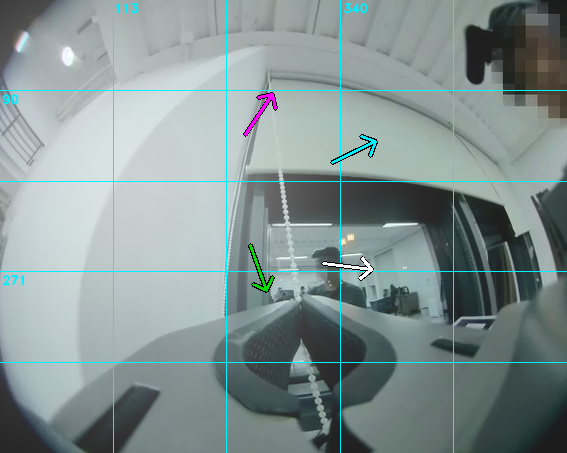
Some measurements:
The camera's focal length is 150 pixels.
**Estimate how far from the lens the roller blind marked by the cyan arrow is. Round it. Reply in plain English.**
The range from the camera to the roller blind marked by the cyan arrow is 16 inches.

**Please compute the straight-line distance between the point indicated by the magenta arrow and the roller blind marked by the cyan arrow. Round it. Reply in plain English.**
Between the point indicated by the magenta arrow and the roller blind marked by the cyan arrow, the distance is 20 inches.

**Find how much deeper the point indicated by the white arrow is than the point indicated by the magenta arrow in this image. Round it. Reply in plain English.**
From the viewpoint, the point indicated by the white arrow is farther than the point indicated by the magenta arrow by approximately 119 inches.

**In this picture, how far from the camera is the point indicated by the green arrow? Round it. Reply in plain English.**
The point indicated by the green arrow has a depth from the camera of 12 inches.

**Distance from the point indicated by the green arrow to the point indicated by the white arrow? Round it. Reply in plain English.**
Measured in 3D, the distance from the point indicated by the white arrow to the point indicated by the green arrow is 165 inches.

